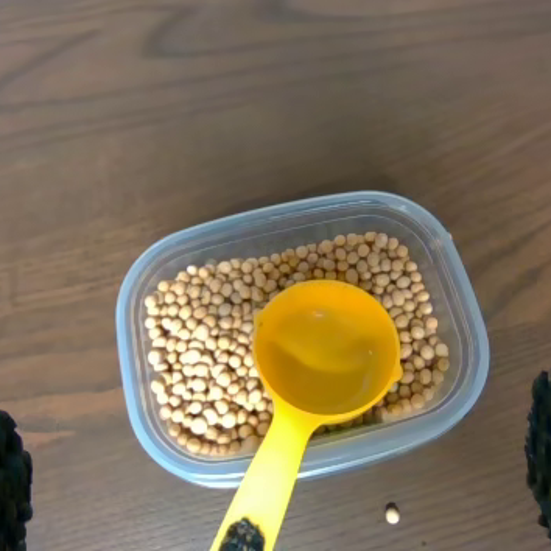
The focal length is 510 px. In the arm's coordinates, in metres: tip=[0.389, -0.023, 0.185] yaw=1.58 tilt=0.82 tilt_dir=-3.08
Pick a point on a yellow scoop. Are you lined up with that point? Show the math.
Yellow scoop: pixel (327, 349)
Where the gripper would land, going straight down: (272, 464)
Error right in the image: about 0.024 m
Error up in the image: about 0.050 m
Image right, in the arm's axes = (cos(yaw), sin(yaw)) = (cos(1.58), sin(1.58)) = (-0.009, 1.000)
Image up, in the arm's axes = (-sin(yaw), cos(yaw)) = (-1.000, -0.009)
Move = error right * image right + error up * image up = 0.024 * (-0.009, 1.000) + 0.050 * (-1.000, -0.009) = (-0.050, 0.024) m
Goal = tip + move = (0.389, -0.023) + (-0.050, 0.024) = (0.339, 0.001) m
Distance to move = sqrt((-0.050)^2 + 0.024^2) = 0.055 m
Lined up (within 0.02 m)? 0.055 >= 0.02, so no
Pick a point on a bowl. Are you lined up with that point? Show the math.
Bowl: pixel (265, 231)
Where the gripper would land, going straight down: (272, 464)
Error right in the image: about -0.004 m
Error up in the image: about 0.106 m
Image right, in the arm's axes = (cos(yaw), sin(yaw)) = (cos(1.58), sin(1.58)) = (-0.009, 1.000)
Image up, in the arm's axes = (-sin(yaw), cos(yaw)) = (-1.000, -0.009)
Move = error right * image right + error up * image up = -0.004 * (-0.009, 1.000) + 0.106 * (-1.000, -0.009) = (-0.106, -0.005) m
Goal = tip + move = (0.389, -0.023) + (-0.106, -0.005) = (0.283, -0.028) m
Distance to move = sqrt((-0.106)^2 + (-0.005)^2) = 0.106 m
Lined up (within 0.02 m)? 0.106 >= 0.02, so no
